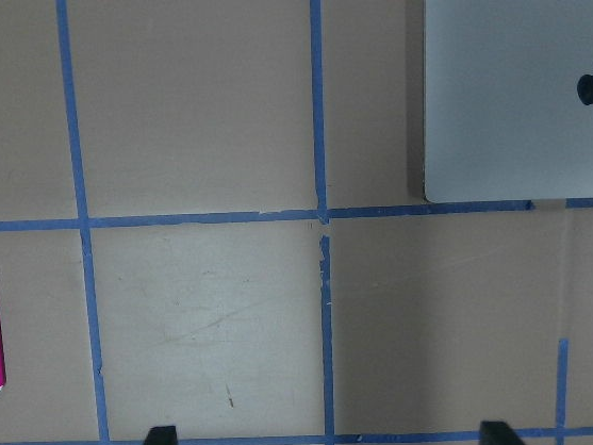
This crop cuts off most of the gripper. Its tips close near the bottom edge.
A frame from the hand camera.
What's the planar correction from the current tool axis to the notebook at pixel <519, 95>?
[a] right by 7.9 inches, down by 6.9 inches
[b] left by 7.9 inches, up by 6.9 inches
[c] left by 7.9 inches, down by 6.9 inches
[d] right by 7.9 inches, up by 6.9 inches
[d] right by 7.9 inches, up by 6.9 inches
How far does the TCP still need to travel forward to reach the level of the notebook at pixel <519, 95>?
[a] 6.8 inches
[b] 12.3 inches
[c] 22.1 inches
[b] 12.3 inches
